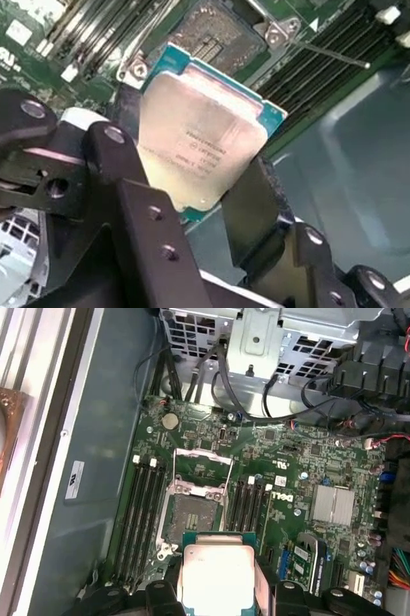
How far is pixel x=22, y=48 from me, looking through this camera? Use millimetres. 282 millimetres.
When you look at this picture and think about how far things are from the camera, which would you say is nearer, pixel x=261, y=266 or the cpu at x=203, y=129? Pixel x=261, y=266.
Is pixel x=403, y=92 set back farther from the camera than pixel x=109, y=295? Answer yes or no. Yes.
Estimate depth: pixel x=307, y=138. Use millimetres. 321 millimetres.
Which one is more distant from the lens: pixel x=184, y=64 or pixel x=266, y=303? Pixel x=184, y=64.
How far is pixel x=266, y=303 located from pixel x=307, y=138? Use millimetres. 238 millimetres.
